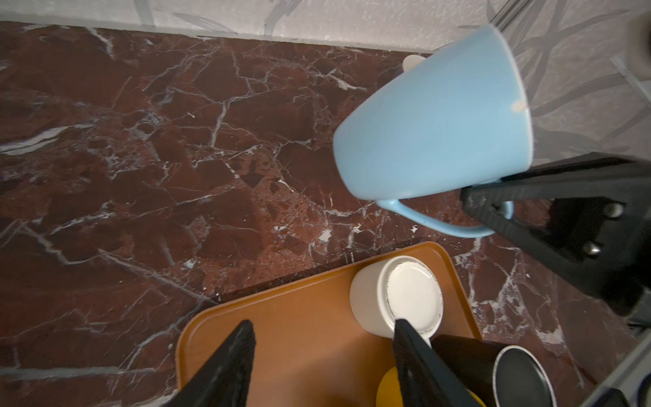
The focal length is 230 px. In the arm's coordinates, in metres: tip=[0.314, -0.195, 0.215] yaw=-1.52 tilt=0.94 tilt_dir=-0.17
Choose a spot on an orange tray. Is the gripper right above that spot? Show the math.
Orange tray: at (322, 362)
Going straight down, the gripper lands at: (272, 325)
Gap right in the picture ≈ 0.062 m
Gap up in the picture ≈ -0.038 m
Picture right, in the arm's axes = (cos(yaw), sin(yaw)) = (cos(-1.52), sin(-1.52)) = (0.051, -0.999)
Picture up, in the arm's axes = (-sin(yaw), cos(yaw)) = (0.999, 0.051)
Move = gap right × picture right + gap up × picture up = 0.062 × (0.051, -0.999) + (-0.038) × (0.999, 0.051) = (-0.035, -0.064) m
New position = tip + move = (0.314, -0.195) + (-0.035, -0.064) = (0.279, -0.259) m
Length of the move = √((-0.035)² + (-0.064)²) = 0.073 m
Lined up (within 0.02 m)? 0.073 ≥ 0.02, so no
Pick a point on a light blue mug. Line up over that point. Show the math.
Light blue mug: at (439, 133)
Going straight down, the gripper lands at: (272, 325)
Gap right in the picture ≈ 0.058 m
Gap up in the picture ≈ 0.088 m
Picture right, in the arm's axes = (cos(yaw), sin(yaw)) = (cos(-1.52), sin(-1.52)) = (0.051, -0.999)
Picture up, in the arm's axes = (-sin(yaw), cos(yaw)) = (0.999, 0.051)
Move = gap right × picture right + gap up × picture up = 0.058 × (0.051, -0.999) + 0.088 × (0.999, 0.051) = (0.091, -0.053) m
New position = tip + move = (0.314, -0.195) + (0.091, -0.053) = (0.405, -0.248) m
Length of the move = √(0.091² + (-0.053)²) = 0.105 m
Lined up already (within 0.02 m)? 0.105 ≥ 0.02, so no
